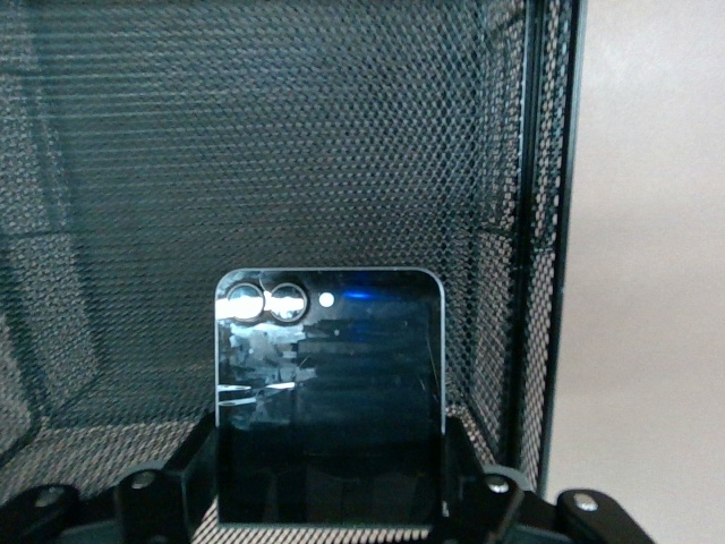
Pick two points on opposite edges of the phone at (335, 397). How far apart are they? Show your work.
Physical size ≈ 7.1 cm
Opposite edges: (216, 397), (444, 397)
Size in pixels = 444 - 216 = 228 px
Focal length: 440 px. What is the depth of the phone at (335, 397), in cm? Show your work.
Depth = focal length × physical size / size in pixels = 440 × 7.1 / 228 = 13.7 cm
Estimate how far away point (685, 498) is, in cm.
36.0
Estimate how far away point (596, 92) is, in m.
0.278
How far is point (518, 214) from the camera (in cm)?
16.4
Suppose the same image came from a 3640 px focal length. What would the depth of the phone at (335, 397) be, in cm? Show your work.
Depth = focal length × physical size / size in pixels = 3640 × 7.1 / 228 = 113.4 cm
